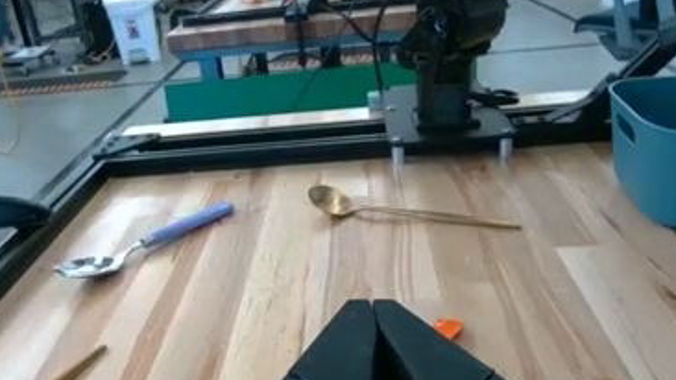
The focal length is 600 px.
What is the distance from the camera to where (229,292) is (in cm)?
41.9

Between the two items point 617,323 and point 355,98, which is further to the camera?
point 355,98

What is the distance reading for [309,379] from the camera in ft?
0.233

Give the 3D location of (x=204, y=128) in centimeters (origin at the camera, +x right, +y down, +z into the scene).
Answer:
(-16.2, -7.4, 72.5)

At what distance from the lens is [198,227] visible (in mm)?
517

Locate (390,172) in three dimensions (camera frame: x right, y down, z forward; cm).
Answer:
(5.1, -1.6, 59.1)

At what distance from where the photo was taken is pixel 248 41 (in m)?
1.632

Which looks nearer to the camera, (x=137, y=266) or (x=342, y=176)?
(x=137, y=266)

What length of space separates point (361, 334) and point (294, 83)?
1.511 m

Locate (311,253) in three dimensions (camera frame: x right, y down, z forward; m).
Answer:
(-0.021, 0.049, 0.459)

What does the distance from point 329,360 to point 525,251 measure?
384 millimetres

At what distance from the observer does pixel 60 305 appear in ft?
1.385

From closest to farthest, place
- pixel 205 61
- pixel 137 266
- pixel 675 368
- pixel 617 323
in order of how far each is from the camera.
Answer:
pixel 675 368, pixel 617 323, pixel 137 266, pixel 205 61

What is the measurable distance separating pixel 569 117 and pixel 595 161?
0.068m

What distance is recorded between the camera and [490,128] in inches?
24.12

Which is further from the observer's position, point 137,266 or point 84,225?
point 84,225

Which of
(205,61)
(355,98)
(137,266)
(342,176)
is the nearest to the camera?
(137,266)

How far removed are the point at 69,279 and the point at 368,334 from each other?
1.408 feet

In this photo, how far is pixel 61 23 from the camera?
17.862 feet

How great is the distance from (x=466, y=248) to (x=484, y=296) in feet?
0.211

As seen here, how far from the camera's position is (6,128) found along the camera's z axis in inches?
161.39

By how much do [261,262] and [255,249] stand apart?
2.2 centimetres

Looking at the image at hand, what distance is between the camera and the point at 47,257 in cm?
49.0
